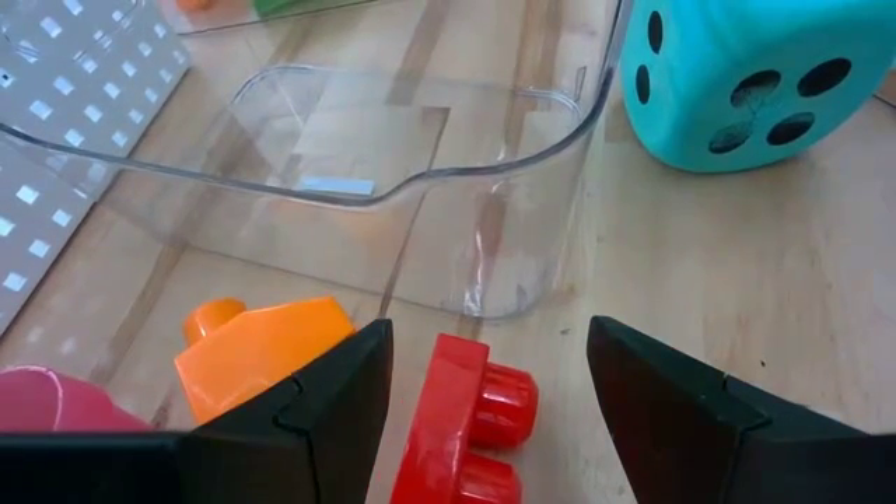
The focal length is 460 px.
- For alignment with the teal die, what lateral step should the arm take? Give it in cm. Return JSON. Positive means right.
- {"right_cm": 10.1}
